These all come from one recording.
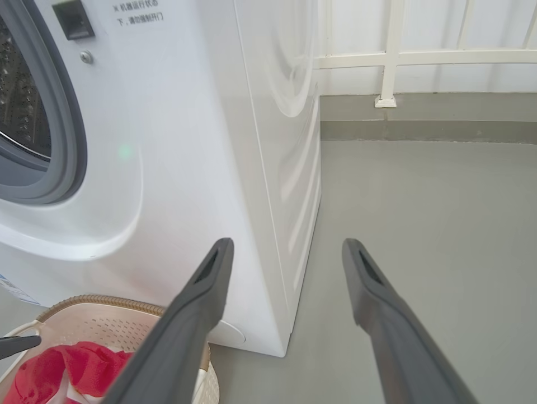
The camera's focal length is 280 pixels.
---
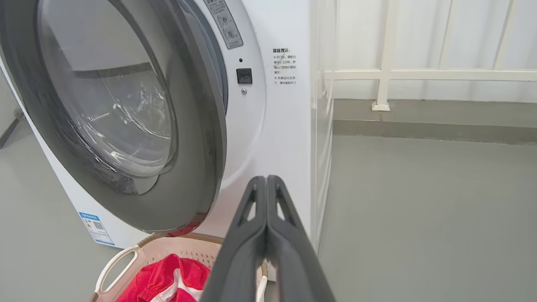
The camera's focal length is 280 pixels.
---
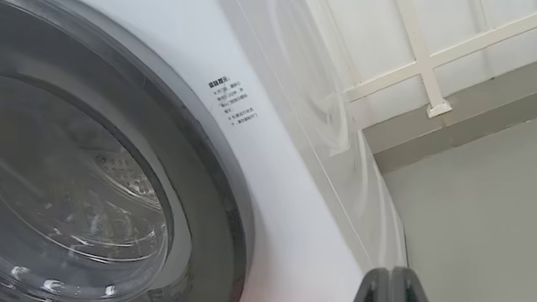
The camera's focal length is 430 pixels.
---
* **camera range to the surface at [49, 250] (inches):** 24.9
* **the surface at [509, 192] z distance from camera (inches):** 31.9
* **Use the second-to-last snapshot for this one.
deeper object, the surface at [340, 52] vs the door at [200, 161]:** surface at [340, 52]
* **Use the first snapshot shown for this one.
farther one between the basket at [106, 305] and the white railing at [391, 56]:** white railing
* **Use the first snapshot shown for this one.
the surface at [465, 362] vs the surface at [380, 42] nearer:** surface at [465, 362]
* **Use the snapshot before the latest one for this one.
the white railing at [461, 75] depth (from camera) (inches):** 39.2
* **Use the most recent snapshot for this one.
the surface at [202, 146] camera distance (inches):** 16.5
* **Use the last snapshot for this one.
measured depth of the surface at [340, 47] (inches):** 47.8
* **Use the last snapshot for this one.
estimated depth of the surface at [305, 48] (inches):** 24.7
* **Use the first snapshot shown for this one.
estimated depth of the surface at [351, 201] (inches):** 26.3
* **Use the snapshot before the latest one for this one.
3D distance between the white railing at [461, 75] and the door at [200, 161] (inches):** 42.2
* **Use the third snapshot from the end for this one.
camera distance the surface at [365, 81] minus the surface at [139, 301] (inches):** 19.7
